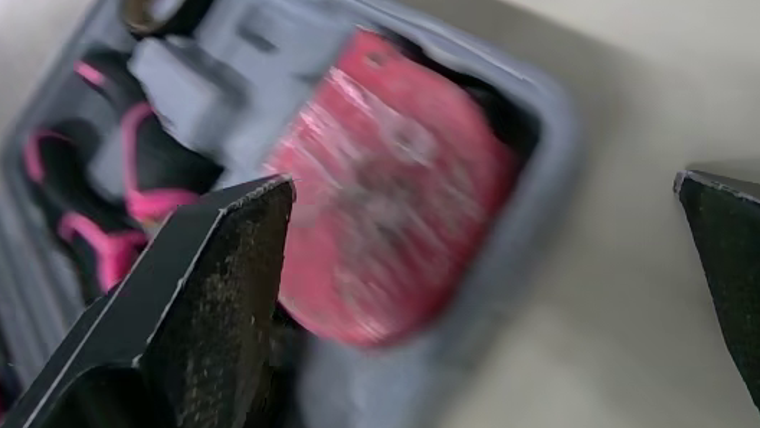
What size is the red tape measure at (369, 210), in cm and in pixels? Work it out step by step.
Actual size ≈ 5.4 cm
Opposite edges: (299, 320), (451, 84)
Apparent size = √((451 - 299)² + (320 - 84)²) = 281 px
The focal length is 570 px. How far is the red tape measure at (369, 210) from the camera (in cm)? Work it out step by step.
Depth = focal length · actual size / apparent size = 570 · 5.4 / 281 = 11.0 cm
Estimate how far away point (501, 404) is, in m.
0.10
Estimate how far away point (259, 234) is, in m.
0.09
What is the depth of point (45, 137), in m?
0.20
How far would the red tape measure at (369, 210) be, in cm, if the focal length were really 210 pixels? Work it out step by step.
Depth = focal length · actual size / apparent size = 210 · 5.4 / 281 = 4.0 cm
